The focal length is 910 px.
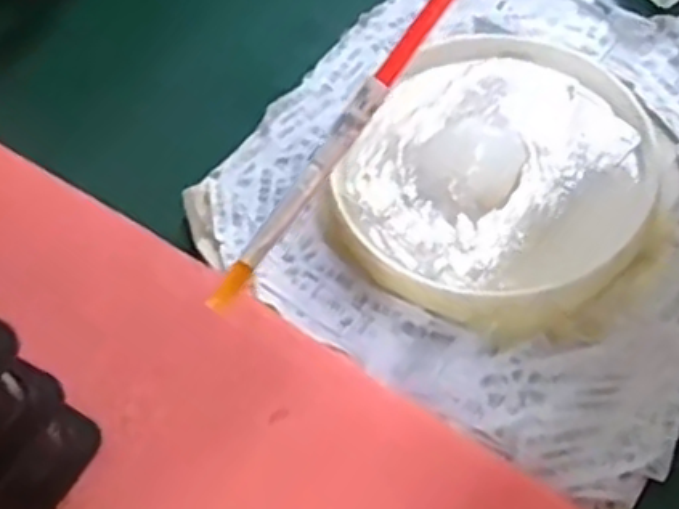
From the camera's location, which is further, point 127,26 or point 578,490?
point 127,26

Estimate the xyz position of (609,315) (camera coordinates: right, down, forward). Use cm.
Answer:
(9.4, 2.1, 31.3)

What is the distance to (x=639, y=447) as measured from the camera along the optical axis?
28.5cm

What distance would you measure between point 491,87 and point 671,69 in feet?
0.256

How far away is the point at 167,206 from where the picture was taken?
0.507 m

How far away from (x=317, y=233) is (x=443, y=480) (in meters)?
0.107

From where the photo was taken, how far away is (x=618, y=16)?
0.380 meters

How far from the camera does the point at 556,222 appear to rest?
321 millimetres

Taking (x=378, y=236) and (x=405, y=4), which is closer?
(x=378, y=236)

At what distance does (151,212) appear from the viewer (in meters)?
0.504

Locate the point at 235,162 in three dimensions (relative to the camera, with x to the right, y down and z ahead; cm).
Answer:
(-4.1, -3.6, 36.5)

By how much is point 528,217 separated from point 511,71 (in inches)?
2.73

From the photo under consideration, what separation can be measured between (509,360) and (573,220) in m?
0.056

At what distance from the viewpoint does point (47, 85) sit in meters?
0.474

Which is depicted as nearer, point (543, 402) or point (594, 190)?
point (543, 402)

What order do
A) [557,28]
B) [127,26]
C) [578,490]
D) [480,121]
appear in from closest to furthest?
[578,490]
[480,121]
[557,28]
[127,26]

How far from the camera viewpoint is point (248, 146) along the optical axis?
371mm

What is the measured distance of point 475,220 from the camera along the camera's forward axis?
327 millimetres

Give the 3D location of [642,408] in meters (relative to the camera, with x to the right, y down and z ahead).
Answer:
(0.099, 0.051, 0.294)

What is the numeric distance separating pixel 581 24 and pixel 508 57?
4.5 cm

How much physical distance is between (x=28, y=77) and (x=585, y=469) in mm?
337

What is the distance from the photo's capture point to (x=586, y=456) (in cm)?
28.7

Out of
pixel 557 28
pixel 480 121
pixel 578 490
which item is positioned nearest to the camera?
pixel 578 490
